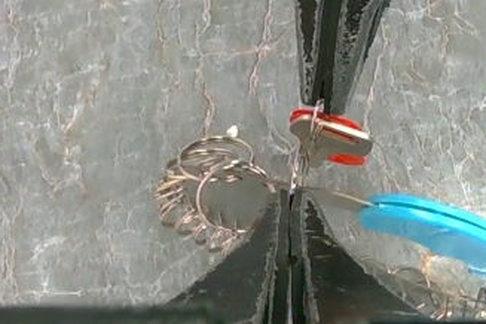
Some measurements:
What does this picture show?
Dark gripper jaws are at a bunch of metal rings with a red item and a blue-handled item, over a grey, cracked-looking surface.
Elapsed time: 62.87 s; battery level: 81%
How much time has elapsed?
The elapsed time is 62.87 s.
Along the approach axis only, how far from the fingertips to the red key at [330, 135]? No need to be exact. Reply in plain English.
Looks like 15 millimeters.
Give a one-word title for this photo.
Keys
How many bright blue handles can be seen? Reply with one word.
One
